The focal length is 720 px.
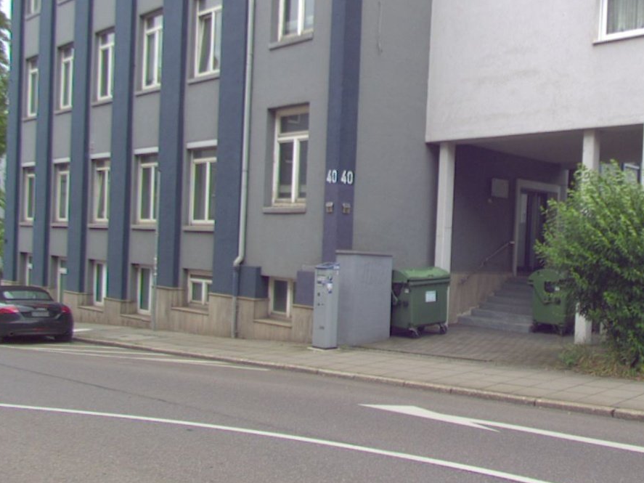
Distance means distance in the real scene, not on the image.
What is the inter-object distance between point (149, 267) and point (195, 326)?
12.0ft

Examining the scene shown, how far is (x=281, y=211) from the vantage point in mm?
16869

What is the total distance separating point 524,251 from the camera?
20150 mm

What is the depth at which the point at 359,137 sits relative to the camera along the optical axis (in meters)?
15.6

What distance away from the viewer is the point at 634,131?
14345 millimetres

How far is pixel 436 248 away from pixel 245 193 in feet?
15.6

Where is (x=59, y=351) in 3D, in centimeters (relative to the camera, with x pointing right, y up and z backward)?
(-556, -234, -1681)

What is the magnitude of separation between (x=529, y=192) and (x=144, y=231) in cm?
1108

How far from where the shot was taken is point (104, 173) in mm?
24748

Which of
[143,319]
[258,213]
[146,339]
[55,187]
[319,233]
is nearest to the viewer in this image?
[319,233]

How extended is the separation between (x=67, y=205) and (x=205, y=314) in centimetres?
1000

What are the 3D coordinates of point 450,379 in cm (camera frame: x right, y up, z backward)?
(192, -201, -1063)

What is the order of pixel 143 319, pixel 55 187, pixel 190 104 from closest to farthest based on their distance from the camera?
pixel 190 104 < pixel 143 319 < pixel 55 187

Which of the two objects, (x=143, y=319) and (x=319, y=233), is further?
(x=143, y=319)

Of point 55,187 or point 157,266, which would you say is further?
point 55,187

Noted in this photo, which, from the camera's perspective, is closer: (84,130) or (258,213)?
(258,213)

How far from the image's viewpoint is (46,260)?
2730cm

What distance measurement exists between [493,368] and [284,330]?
605cm

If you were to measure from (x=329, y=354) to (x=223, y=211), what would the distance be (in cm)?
567

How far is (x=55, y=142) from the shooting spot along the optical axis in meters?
27.1

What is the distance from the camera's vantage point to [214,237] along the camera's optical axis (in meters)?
18.8

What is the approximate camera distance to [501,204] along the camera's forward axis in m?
18.9

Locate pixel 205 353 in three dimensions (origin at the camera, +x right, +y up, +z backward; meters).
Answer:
(-2.35, -2.25, -15.56)
